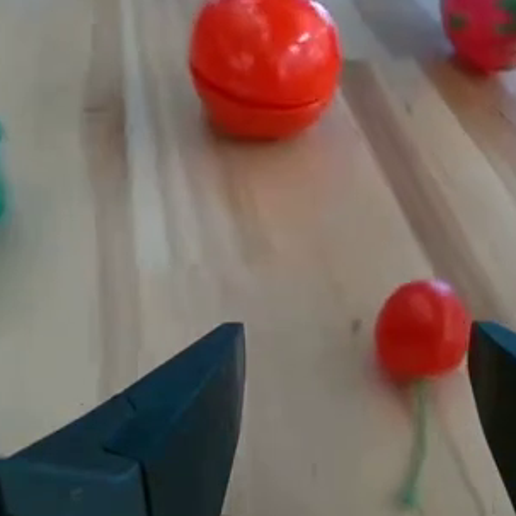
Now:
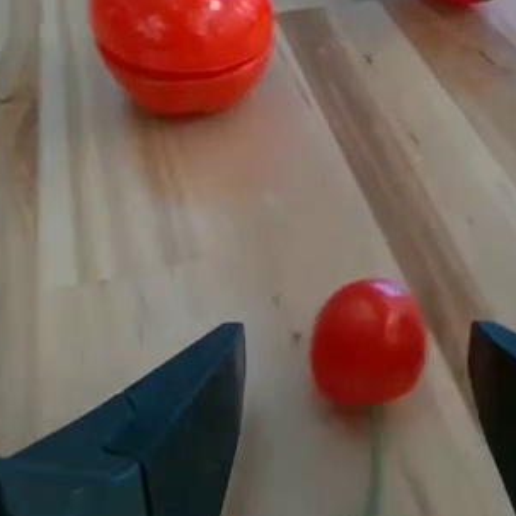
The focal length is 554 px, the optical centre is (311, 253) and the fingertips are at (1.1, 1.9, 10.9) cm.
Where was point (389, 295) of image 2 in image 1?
[442, 292]
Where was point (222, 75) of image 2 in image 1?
[293, 109]
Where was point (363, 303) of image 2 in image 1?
[421, 298]
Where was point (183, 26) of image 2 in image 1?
[267, 64]
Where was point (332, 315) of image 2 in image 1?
[395, 305]
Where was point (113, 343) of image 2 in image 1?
[203, 316]
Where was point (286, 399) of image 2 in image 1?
[346, 372]
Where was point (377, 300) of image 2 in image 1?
[433, 296]
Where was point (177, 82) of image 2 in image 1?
[257, 110]
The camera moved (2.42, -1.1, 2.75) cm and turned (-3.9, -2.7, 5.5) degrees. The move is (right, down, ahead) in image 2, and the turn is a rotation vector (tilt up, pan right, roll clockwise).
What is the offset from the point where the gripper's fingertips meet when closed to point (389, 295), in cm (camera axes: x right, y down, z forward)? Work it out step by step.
Match in image 1: (442, 292)
Lens distortion: small
Without the rotation = (442, 292) rotated by (3.9, 2.7, -5.5) degrees = (471, 240)
Shift in x = 471 - 389 = 82 px
Pixels from centre = 471 - 311 = 160 px
Depth = (focal length * move right - pixels from centre * move ahead) / shift = (554 * 2.42 - 160 * 2.75) / 82 = (1340.68 - 440) / 82 = 900.68 / 82 = 11.0 cm
Right of the camera = (x - centre x) * depth / focal length = (389 - 311) * 11.0 / 554 = 1.5 cm
Down from the camera = (y - centre y) * depth / focal length = (295 - 253) * 11.0 / 554 = 0.8 cm
Offset = (right, down, depth) - fingertips = (1.5, 0.8, 11.0) - (1.1, 1.9, 10.9) = (0.4, -1.1, 0.1) cm
Between the fingers? yes
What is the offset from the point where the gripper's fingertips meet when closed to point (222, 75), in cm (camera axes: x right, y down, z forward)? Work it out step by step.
Match in image 1: (293, 109)
Lens distortion: small
Without the rotation = (293, 109) rotated by (3.9, 2.7, -5.5) degrees = (303, 69)
Shift in x = 303 - 222 = 81 px
Pixels from centre = 303 - 311 = -8 px
Depth = (focal length * move right - pixels from centre * move ahead) / shift = (554 * 2.42 - (-8) * 2.75) / 81 = (1340.68 - (-22)) / 81 = 1362.68 / 81 = 16.8 cm
Right of the camera = (x - centre x) * depth / focal length = (222 - 311) * 16.8 / 554 = -2.7 cm
Down from the camera = (y - centre y) * depth / focal length = (75 - 253) * 16.8 / 554 = -5.4 cm
Offset = (right, down, depth) - fingertips = (-2.7, -5.4, 16.8) - (1.1, 1.9, 10.9) = (-3.8, -7.3, 5.9) cm
Between the fingers? no
